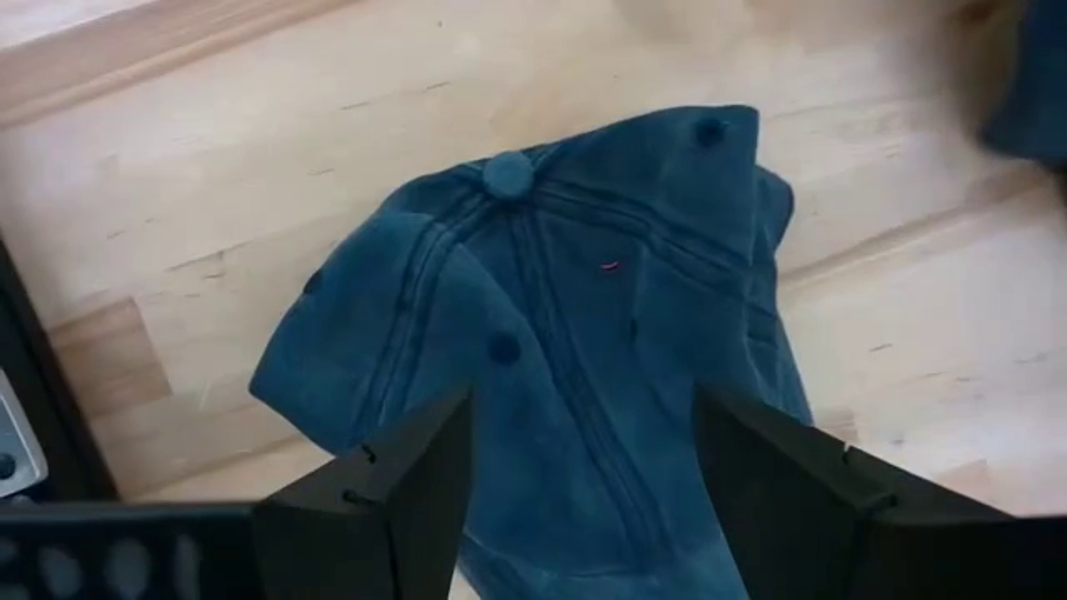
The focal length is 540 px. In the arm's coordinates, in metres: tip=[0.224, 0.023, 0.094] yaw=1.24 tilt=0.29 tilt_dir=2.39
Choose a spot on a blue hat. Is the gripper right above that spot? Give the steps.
Blue hat: pixel (554, 275)
Where the gripper would land: (542, 340)
Gap right in the picture ≈ 0.005 m
Gap up in the picture ≈ 0.022 m
Picture right, in the arm's axes = (cos(yaw), sin(yaw)) = (cos(1.24), sin(1.24)) = (0.325, 0.946)
Picture up, in the arm's axes = (-sin(yaw), cos(yaw)) = (-0.946, 0.325)
Move = gap right × picture right + gap up × picture up = 0.005 × (0.325, 0.946) + 0.022 × (-0.946, 0.325) = (-0.019, 0.012) m
New position = tip + move = (0.224, 0.023) + (-0.019, 0.012) = (0.205, 0.035) m
Distance to move = √((-0.019)² + 0.012²) = 0.022 m
Lined up (within 0.02 m)? 0.022 ≥ 0.02, so no
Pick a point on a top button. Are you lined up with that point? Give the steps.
Top button: pixel (509, 167)
Where the gripper would land: (542, 340)
Gap right in the picture ≈ -0.010 m
Gap up in the picture ≈ 0.061 m
Picture right, in the arm's axes = (cos(yaw), sin(yaw)) = (cos(1.24), sin(1.24)) = (0.325, 0.946)
Picture up, in the arm's axes = (-sin(yaw), cos(yaw)) = (-0.946, 0.325)
Move = gap right × picture right + gap up × picture up = -0.010 × (0.325, 0.946) + 0.061 × (-0.946, 0.325) = (-0.061, 0.010) m
New position = tip + move = (0.224, 0.023) + (-0.061, 0.010) = (0.163, 0.033) m
Distance to move = √((-0.061)² + 0.010²) = 0.062 m
Lined up (within 0.02 m)? 0.062 ≥ 0.02, so no
